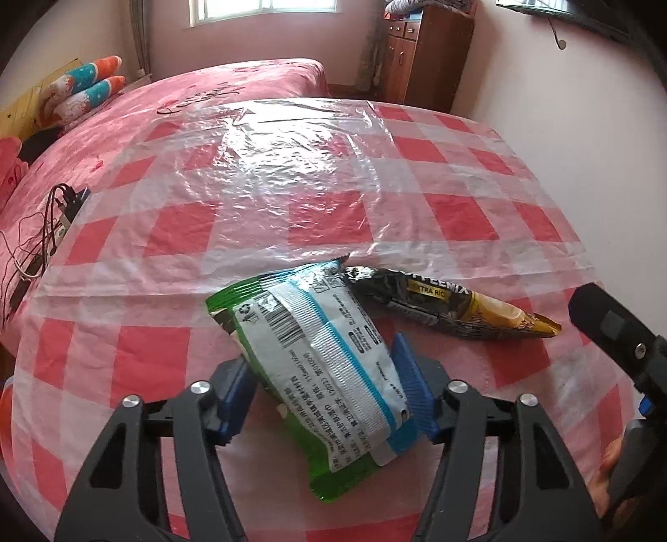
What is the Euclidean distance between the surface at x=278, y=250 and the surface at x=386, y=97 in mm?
1963
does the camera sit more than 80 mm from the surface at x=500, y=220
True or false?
true
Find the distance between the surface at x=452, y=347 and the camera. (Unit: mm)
127
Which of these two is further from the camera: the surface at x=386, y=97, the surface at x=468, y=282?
surface at x=386, y=97
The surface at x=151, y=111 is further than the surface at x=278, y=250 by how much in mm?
444
